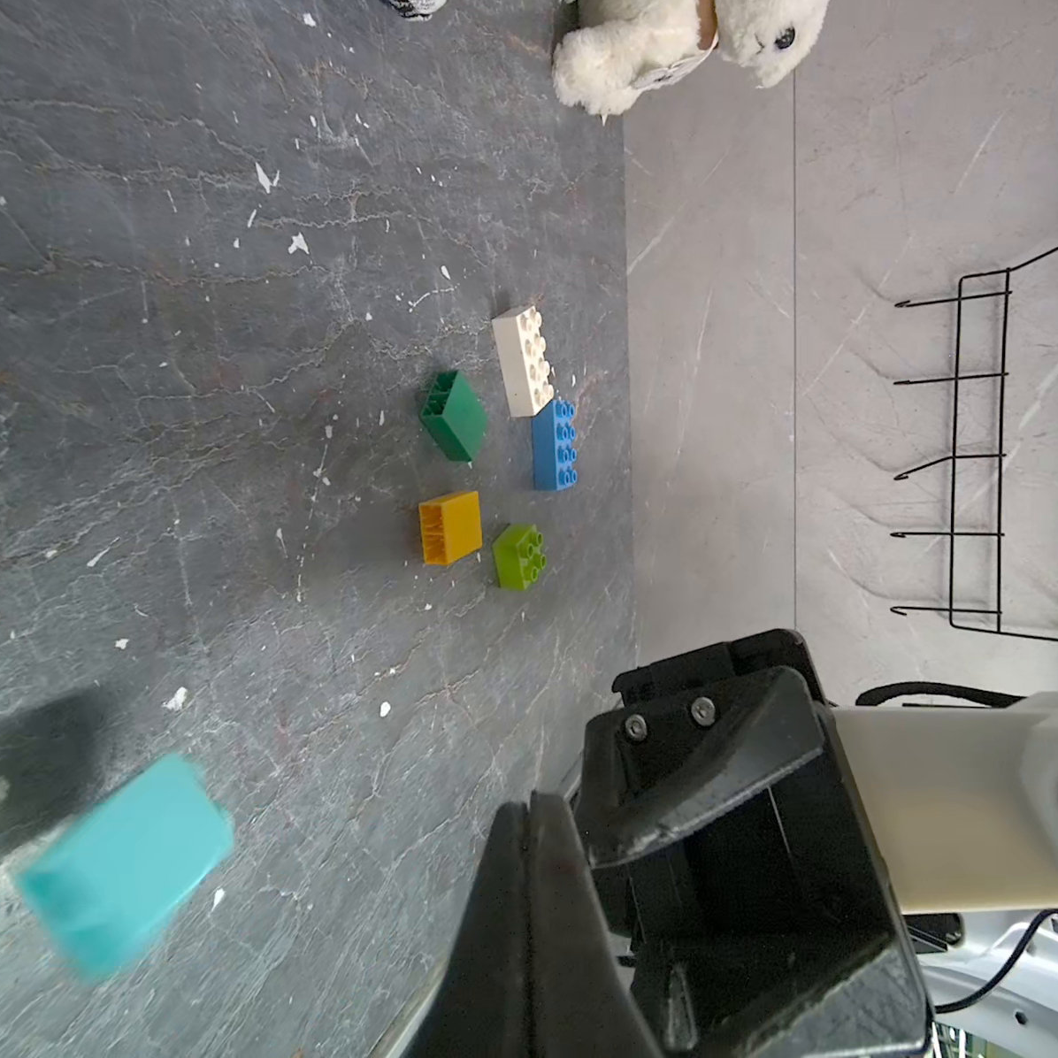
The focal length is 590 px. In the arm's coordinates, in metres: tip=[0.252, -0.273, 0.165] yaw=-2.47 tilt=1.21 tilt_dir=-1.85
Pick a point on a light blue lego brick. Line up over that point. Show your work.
Light blue lego brick: pixel (110, 883)
Where the gripper would land: (17, 737)
Error right in the picture ≈ 0.008 m
Error up in the picture ≈ -0.032 m
Picture right, in the arm's axes = (cos(yaw), sin(yaw)) = (cos(-2.47), sin(-2.47)) = (-0.783, -0.622)
Picture up, in the arm's axes = (-sin(yaw), cos(yaw)) = (0.622, -0.783)
Move = error right * picture right + error up * picture up = 0.008 * (-0.783, -0.622) + (-0.032) * (0.622, -0.783) = (-0.026, 0.020) m
Goal = tip + move = (0.252, -0.273) + (-0.026, 0.020) = (0.226, -0.253) m
Distance to move = sqrt((-0.026)^2 + 0.020^2) = 0.033 m
Already lined up (within 0.02 m)? 0.033 >= 0.02, so no
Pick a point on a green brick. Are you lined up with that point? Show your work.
Green brick: pixel (452, 414)
Where the gripper would land: (17, 737)
Error right in the picture ≈ 0.178 m
Error up in the picture ≈ 0.120 m
Picture right, in the arm's axes = (cos(yaw), sin(yaw)) = (cos(-2.47), sin(-2.47)) = (-0.783, -0.622)
Picture up, in the arm's axes = (-sin(yaw), cos(yaw)) = (0.622, -0.783)
Move = error right * picture right + error up * picture up = 0.178 * (-0.783, -0.622) + 0.120 * (0.622, -0.783) = (-0.065, -0.205) m
Goal = tip + move = (0.252, -0.273) + (-0.065, -0.205) = (0.187, -0.478) m
Distance to move = sqrt((-0.065)^2 + (-0.205)^2) = 0.215 m
Lined up (within 0.02 m)? 0.215 >= 0.02, so no
